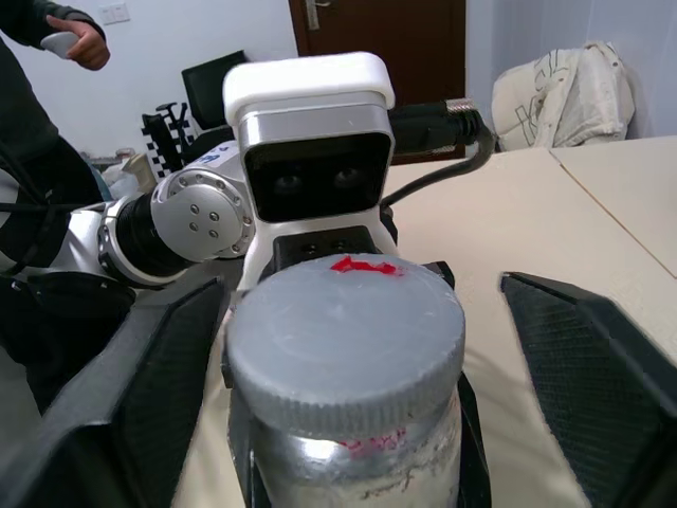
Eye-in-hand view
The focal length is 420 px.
Pixel [616, 74] from the grey lid seen at [344, 323], distance?
a. 68.0 centimeters
b. 113.8 centimeters
c. 190.4 centimeters
d. 40.6 centimeters
=> b. 113.8 centimeters
How far does the grey lid seen at [344, 323] lie from the point of view of this shot?
a. 5.2 centimeters
b. 11.4 centimeters
c. 17.1 centimeters
d. 7.7 centimeters
=> d. 7.7 centimeters
Find the distance between pixel [430, 453] and the camera.
a. 15.9 centimeters
b. 7.6 centimeters
=> b. 7.6 centimeters
In terms of distance to the camera, which is greater: pixel [135, 348] or pixel [113, 251]?
a. pixel [135, 348]
b. pixel [113, 251]
=> b. pixel [113, 251]
